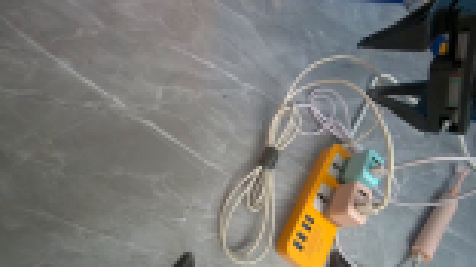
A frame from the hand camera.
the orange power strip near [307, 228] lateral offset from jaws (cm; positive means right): +5.2
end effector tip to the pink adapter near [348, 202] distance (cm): 15.8
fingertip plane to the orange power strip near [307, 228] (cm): 11.2
